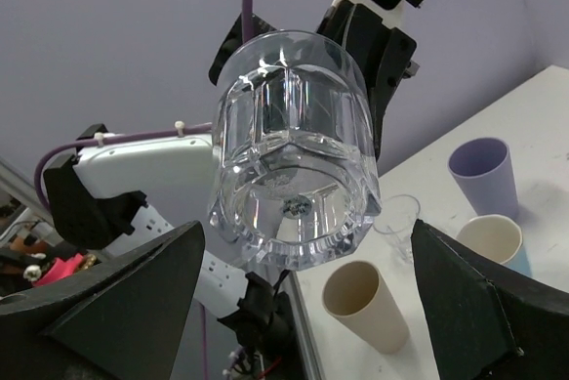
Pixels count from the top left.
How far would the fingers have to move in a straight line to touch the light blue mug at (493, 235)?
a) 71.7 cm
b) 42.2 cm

b)

